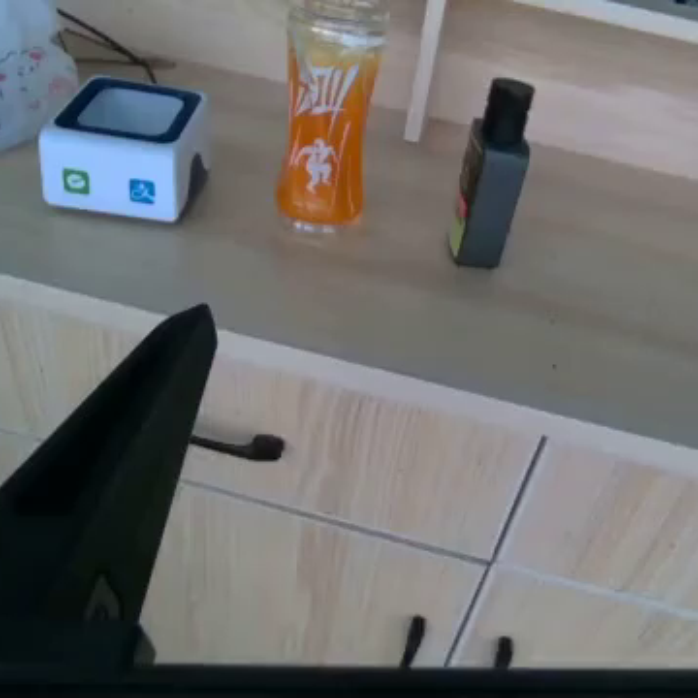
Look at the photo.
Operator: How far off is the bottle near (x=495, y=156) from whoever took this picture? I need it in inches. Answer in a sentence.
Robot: The distance between the lens and the bottle near (x=495, y=156) is 17.5 in.
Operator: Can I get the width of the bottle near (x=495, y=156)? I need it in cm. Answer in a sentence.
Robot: To grasp the bottle near (x=495, y=156), the gripper must open about 4.6 cm.
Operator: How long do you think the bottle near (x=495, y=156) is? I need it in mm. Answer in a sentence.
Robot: At full length, the bottle near (x=495, y=156) measures close to 136 mm.
